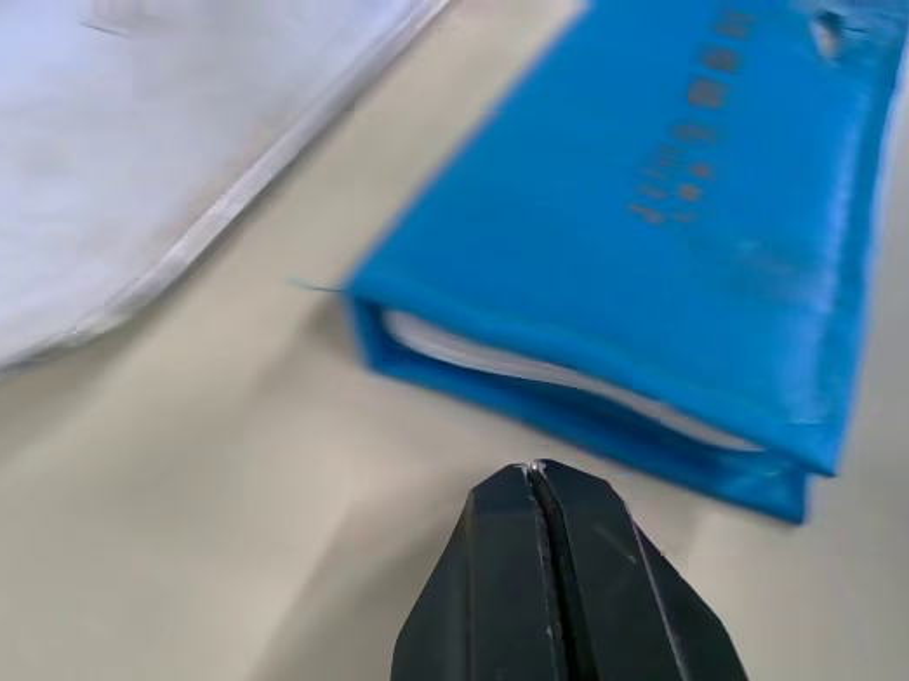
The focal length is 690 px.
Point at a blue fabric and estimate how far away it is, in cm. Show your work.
Pixel: (652, 226)
Edge pixels: (424, 194), (867, 262)
Apparent span = √((867 - 424)² + (262 - 194)²) = 448 px
Actual span ≈ 8.0 cm
Distance from the camera = focal length × actual span / apparent span = 690 × 8.0 / 448 = 12.3 cm
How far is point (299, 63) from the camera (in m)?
0.193
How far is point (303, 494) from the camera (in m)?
0.110
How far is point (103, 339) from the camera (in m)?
0.127
